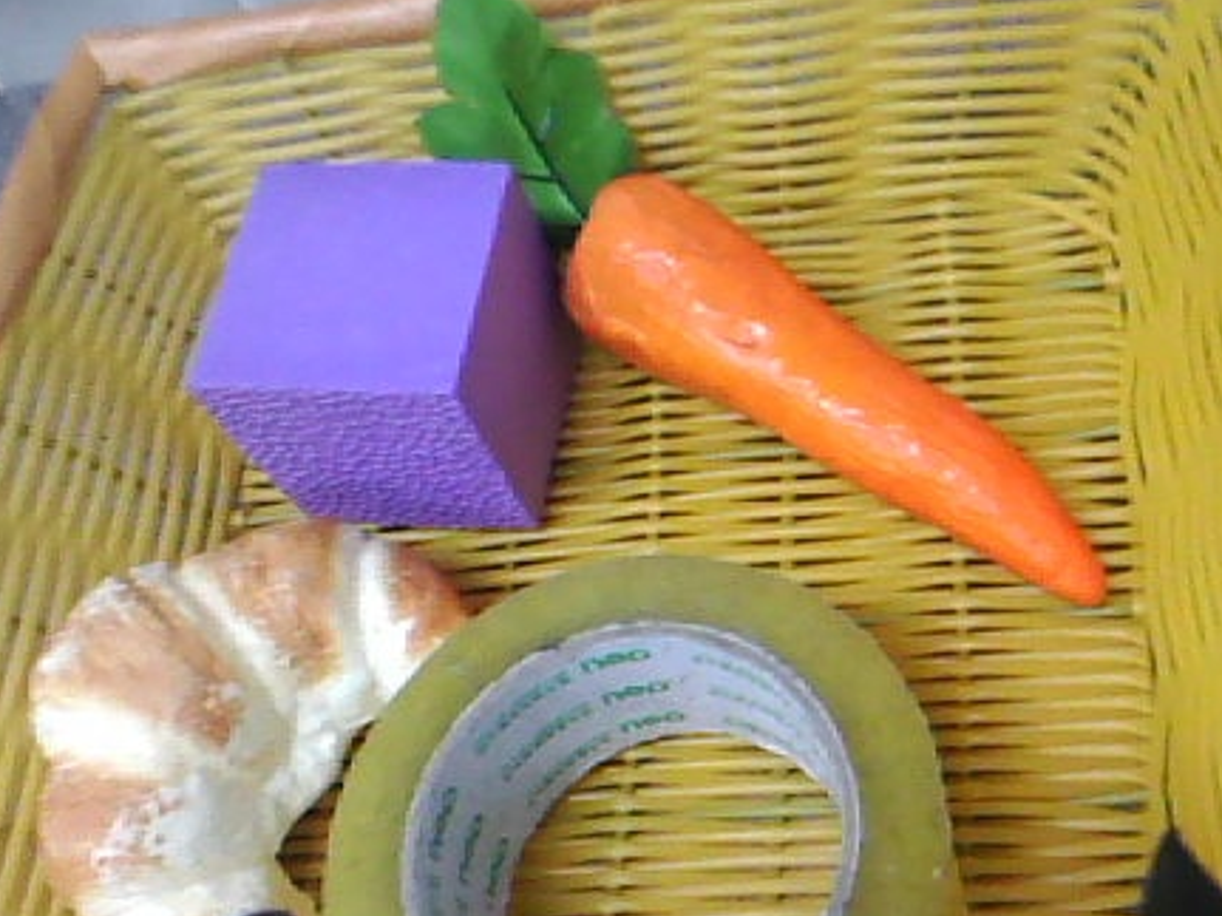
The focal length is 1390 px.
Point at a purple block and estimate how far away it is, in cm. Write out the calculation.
Pixel: (381, 344)
Edge pixels: (199, 343), (568, 343)
Size in pixels = 568 − 199 = 369 px
True size ≈ 8.2 cm
Distance from the camera = focal length × true size / size in pixels = 1390 × 8.2 / 369 = 30.9 cm
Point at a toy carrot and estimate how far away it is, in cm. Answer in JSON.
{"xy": [806, 355], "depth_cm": 29.8}
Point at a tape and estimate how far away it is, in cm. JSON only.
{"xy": [653, 866], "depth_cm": 29.7}
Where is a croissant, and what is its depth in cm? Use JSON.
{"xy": [199, 721], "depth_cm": 27.7}
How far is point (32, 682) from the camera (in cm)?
28.7
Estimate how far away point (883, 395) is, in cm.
29.4
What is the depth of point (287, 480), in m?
0.319
